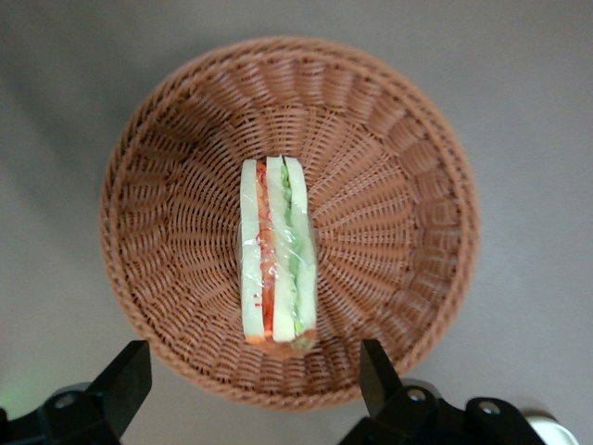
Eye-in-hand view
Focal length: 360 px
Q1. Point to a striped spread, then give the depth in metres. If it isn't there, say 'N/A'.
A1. N/A

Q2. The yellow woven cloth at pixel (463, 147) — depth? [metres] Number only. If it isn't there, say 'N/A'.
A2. N/A

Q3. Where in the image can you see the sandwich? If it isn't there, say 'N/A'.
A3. (275, 260)

